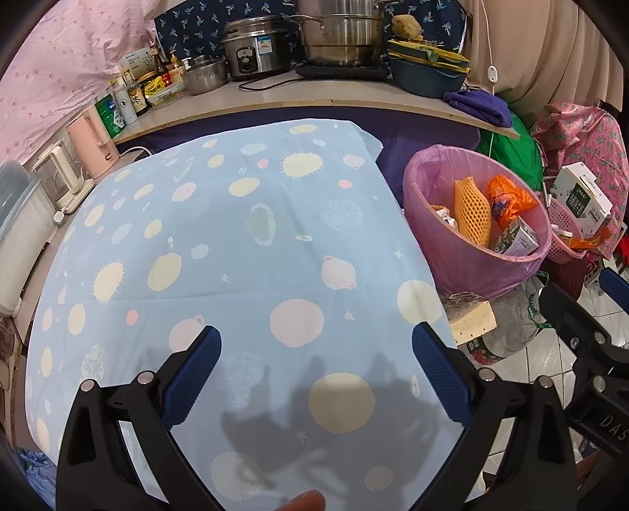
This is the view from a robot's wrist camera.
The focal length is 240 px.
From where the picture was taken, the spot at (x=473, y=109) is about 16.3 inches away.
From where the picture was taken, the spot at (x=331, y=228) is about 10.8 inches away.
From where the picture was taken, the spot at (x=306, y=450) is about 5.6 inches away.
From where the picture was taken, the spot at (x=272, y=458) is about 5.5 inches away.
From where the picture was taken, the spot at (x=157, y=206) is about 12.8 inches away.
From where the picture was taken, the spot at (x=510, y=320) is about 26.5 inches away.
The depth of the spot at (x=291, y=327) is 8.2 inches.
